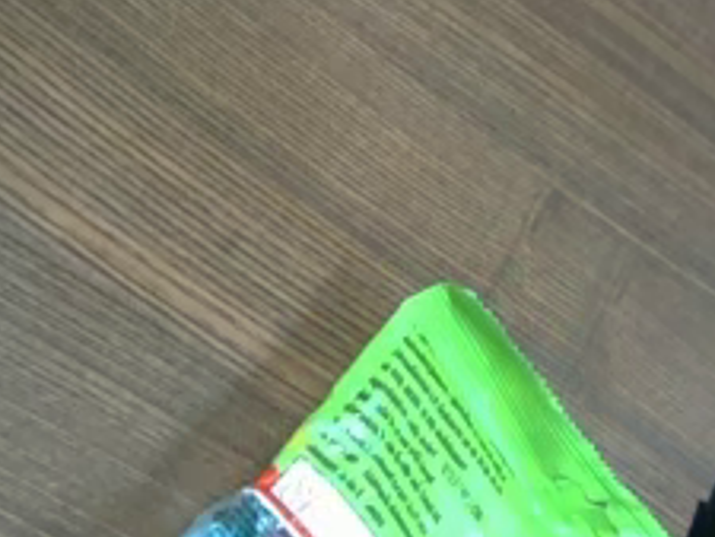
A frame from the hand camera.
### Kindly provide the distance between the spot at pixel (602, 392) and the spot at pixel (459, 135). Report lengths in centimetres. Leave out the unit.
8.8

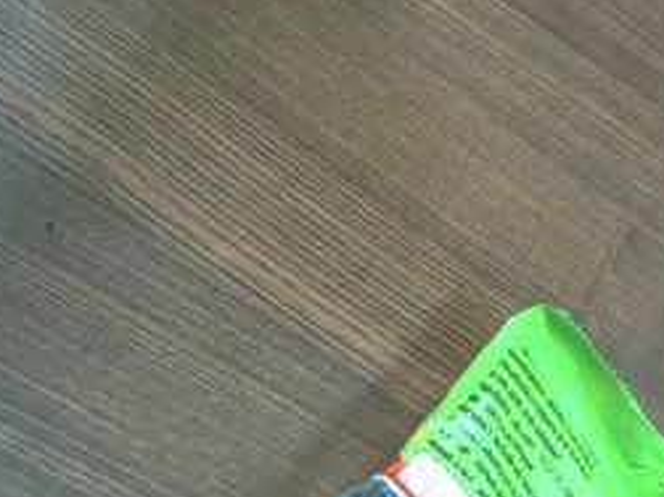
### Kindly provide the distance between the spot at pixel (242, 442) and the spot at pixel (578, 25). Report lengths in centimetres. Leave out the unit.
19.3

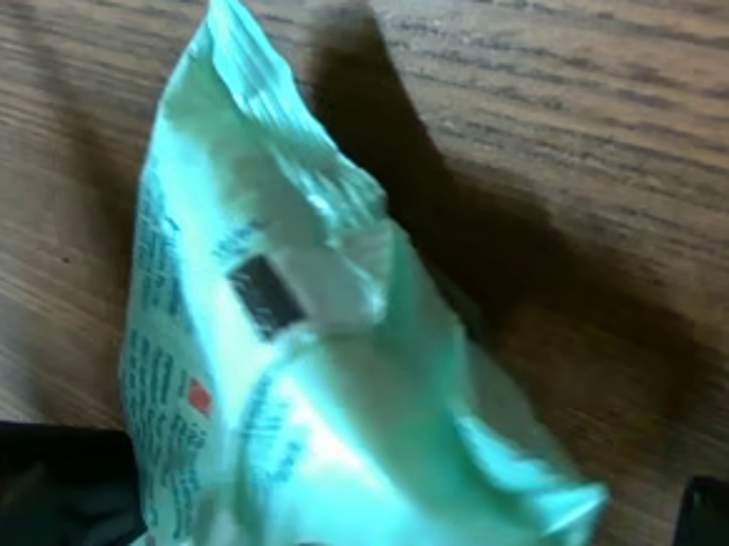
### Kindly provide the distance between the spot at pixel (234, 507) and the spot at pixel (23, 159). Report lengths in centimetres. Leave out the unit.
10.2

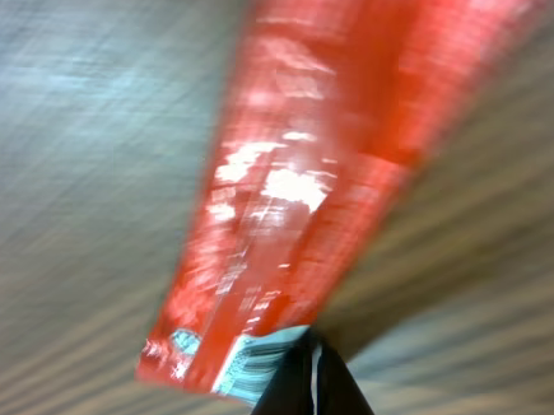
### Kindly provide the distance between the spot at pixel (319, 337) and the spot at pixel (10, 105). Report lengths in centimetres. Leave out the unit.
7.6

